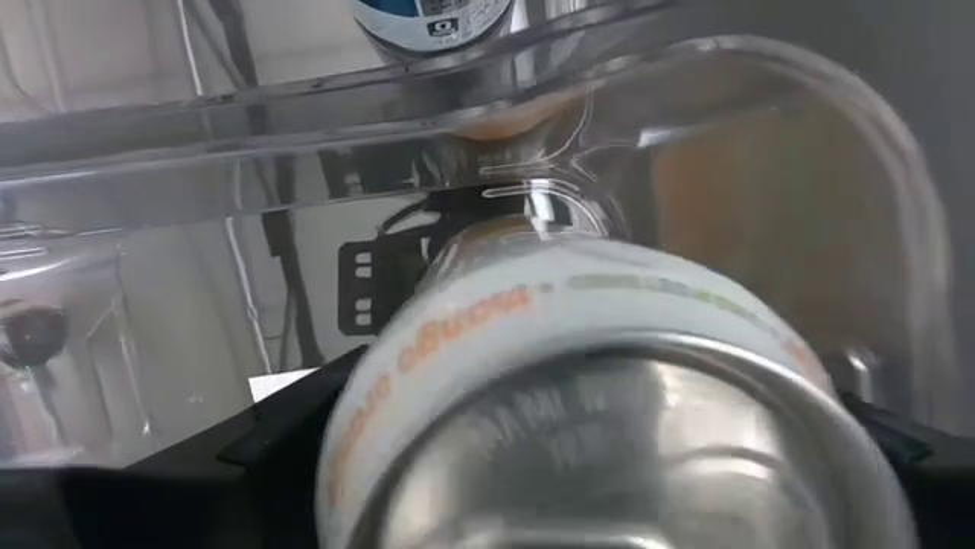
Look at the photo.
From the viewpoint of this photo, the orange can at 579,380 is 0.06 m away.
